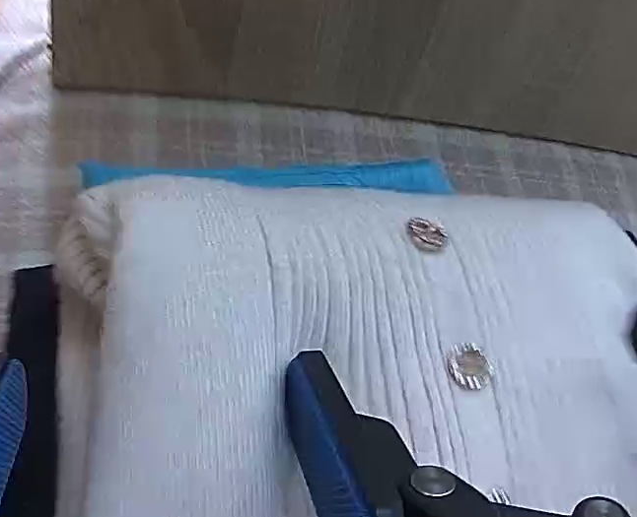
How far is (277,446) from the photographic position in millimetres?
119

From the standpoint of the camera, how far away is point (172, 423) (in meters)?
0.112

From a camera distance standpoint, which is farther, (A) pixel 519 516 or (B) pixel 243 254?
(B) pixel 243 254

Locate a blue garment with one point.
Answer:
(264, 175)

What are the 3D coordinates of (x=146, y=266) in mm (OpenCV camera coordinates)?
(-36, 2, 123)

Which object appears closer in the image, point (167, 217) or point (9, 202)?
point (167, 217)

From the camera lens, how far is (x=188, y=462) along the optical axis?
4.37 inches

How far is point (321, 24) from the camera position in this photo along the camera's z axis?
257mm

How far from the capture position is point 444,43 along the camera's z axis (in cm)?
27.7

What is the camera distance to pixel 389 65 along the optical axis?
0.284 m

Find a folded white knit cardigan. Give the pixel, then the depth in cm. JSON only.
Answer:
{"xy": [323, 328], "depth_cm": 13.4}

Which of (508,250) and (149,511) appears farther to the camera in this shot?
(508,250)

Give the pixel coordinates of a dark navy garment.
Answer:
(35, 328)

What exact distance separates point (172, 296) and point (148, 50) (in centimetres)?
17.2

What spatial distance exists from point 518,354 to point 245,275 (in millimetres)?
76

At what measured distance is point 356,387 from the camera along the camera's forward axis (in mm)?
130

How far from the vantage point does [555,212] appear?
0.194 meters

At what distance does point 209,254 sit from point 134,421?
0.132 ft

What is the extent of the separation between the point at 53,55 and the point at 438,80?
0.620 feet

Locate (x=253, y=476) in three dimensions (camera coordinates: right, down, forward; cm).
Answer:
(-1.1, 4.3, 11.5)
